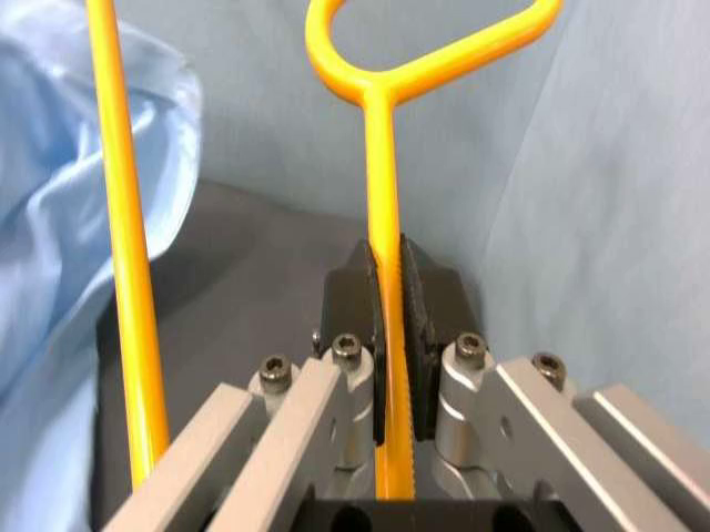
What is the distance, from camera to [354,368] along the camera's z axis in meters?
0.088

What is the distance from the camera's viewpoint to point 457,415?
89mm

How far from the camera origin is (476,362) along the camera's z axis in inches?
3.47

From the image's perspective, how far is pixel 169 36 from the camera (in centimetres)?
41.5

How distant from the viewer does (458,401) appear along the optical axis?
88 mm

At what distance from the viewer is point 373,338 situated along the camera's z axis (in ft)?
0.316

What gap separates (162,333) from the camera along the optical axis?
1.138ft

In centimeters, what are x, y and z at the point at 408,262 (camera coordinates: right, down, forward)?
(1.9, -0.2, 12.1)

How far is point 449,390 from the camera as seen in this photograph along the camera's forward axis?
89mm

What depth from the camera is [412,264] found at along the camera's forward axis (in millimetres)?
119
